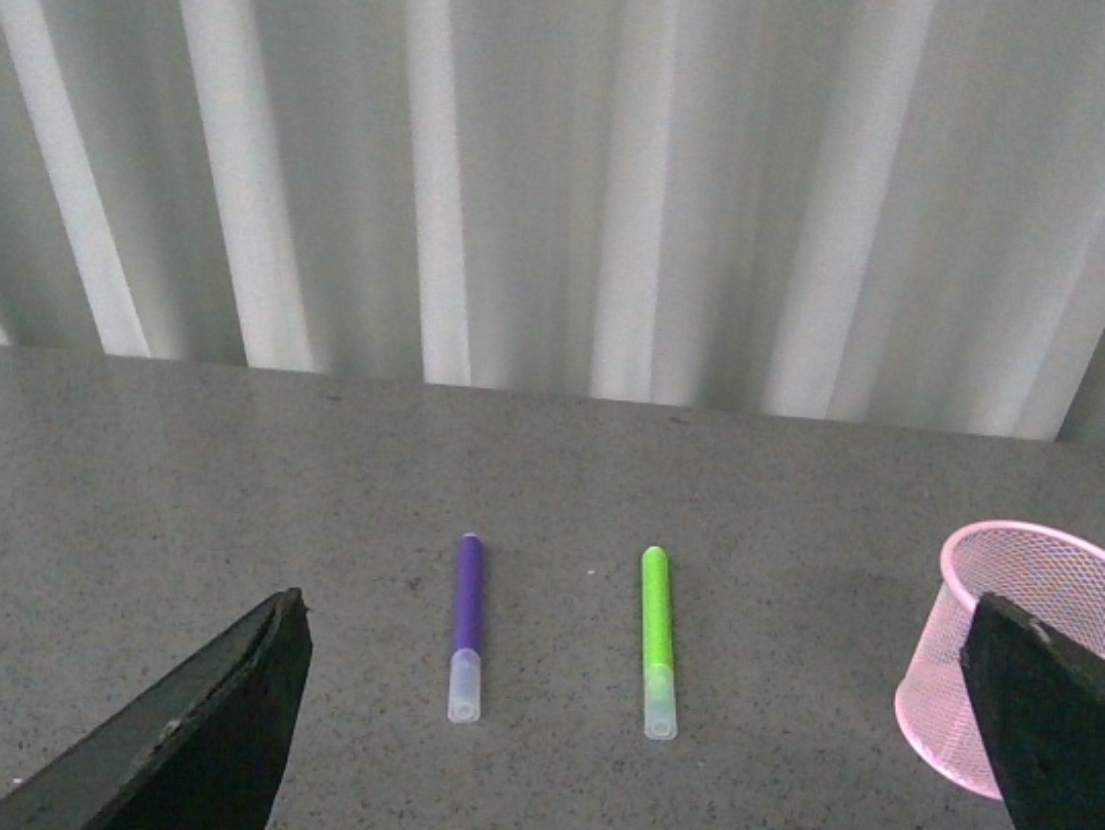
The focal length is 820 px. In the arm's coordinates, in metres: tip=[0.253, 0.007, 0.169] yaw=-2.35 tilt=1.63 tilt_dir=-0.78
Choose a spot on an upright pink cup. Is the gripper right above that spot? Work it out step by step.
Upright pink cup: at (1054, 592)
Where the gripper would land: below the image
Error right in the image ≈ 0.238 m
Error up in the image ≈ 0.238 m
Image right, in the arm's axes = (cos(yaw), sin(yaw)) = (cos(-2.35), sin(-2.35)) = (-0.703, -0.711)
Image up, in the arm's axes = (-sin(yaw), cos(yaw)) = (0.711, -0.703)
Move = error right × image right + error up × image up = 0.238 × (-0.703, -0.711) + 0.238 × (0.711, -0.703) = (0.002, -0.337) m
Target = tip + move = (0.253, 0.007) + (0.002, -0.337) = (0.255, -0.330) m
Distance to move = √(0.002² + (-0.337)²) = 0.337 m
Lined up (within 0.02 m)? 0.337 ≥ 0.02, so no
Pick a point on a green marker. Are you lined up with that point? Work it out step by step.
Green marker: at (658, 635)
Where the gripper would land: below the image
Error right in the image ≈ 0.055 m
Error up in the image ≈ 0.268 m
Image right, in the arm's axes = (cos(yaw), sin(yaw)) = (cos(-2.35), sin(-2.35)) = (-0.703, -0.711)
Image up, in the arm's axes = (-sin(yaw), cos(yaw)) = (0.711, -0.703)
Move = error right × image right + error up × image up = 0.055 × (-0.703, -0.711) + 0.268 × (0.711, -0.703) = (0.152, -0.228) m
Target = tip + move = (0.253, 0.007) + (0.152, -0.228) = (0.405, -0.221) m
Distance to move = √(0.152² + (-0.228)²) = 0.274 m
Lined up (within 0.02 m)? 0.274 ≥ 0.02, so no
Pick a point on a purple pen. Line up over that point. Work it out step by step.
Purple pen: at (465, 623)
Where the gripper would land: below the image
Error right in the image ≈ -0.049 m
Error up in the image ≈ 0.274 m
Image right, in the arm's axes = (cos(yaw), sin(yaw)) = (cos(-2.35), sin(-2.35)) = (-0.703, -0.711)
Image up, in the arm's axes = (-sin(yaw), cos(yaw)) = (0.711, -0.703)
Move = error right × image right + error up × image up = -0.049 × (-0.703, -0.711) + 0.274 × (0.711, -0.703) = (0.229, -0.158) m
Target = tip + move = (0.253, 0.007) + (0.229, -0.158) = (0.482, -0.151) m
Distance to move = √(0.229² + (-0.158)²) = 0.278 m
Already lined up (within 0.02 m)? 0.278 ≥ 0.02, so no
